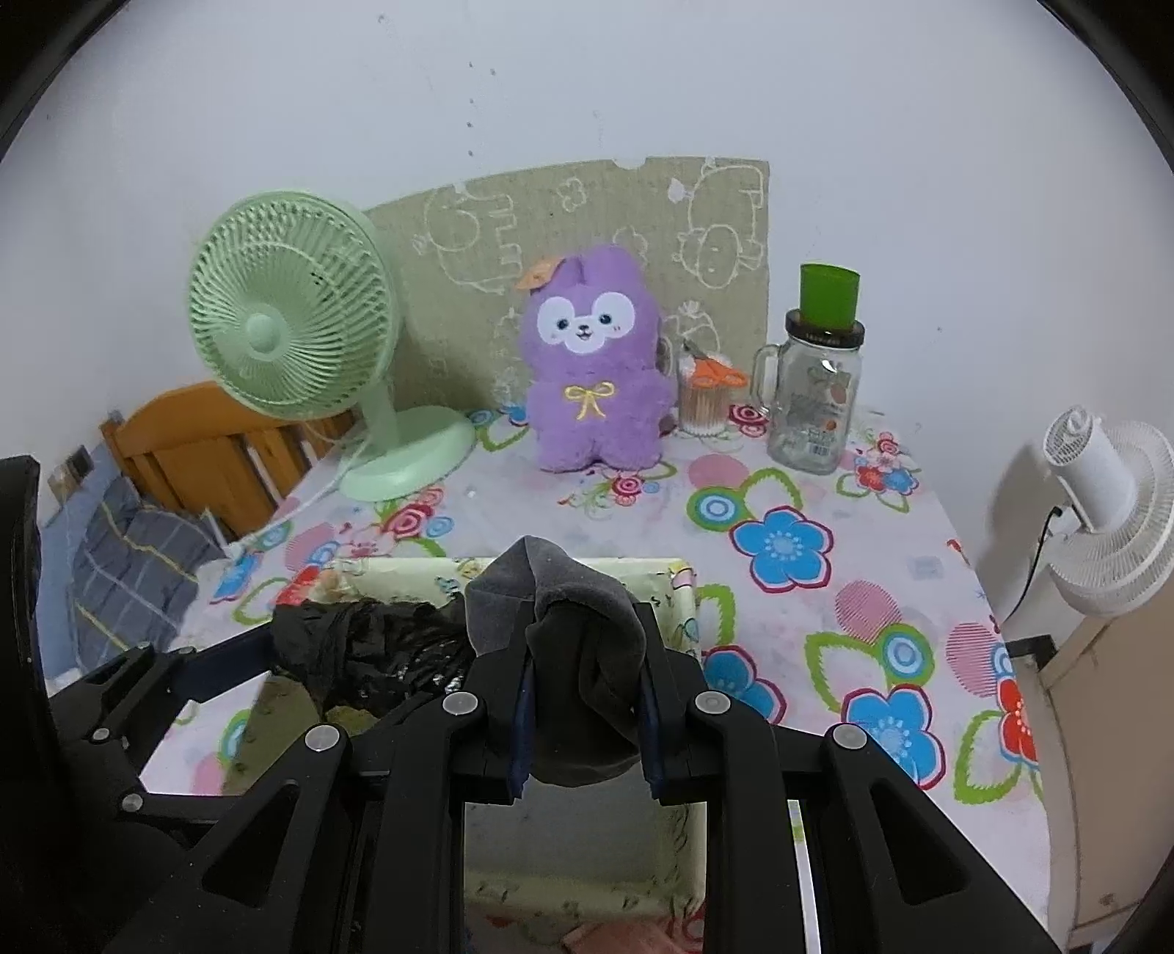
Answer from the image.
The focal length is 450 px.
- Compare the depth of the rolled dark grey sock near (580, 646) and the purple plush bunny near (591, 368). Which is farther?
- The purple plush bunny is the more distant one.
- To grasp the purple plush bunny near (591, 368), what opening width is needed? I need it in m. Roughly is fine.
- Approximately 0.12 meters.
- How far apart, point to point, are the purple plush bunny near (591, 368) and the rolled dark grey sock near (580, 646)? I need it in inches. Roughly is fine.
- Estimated: 13 inches.
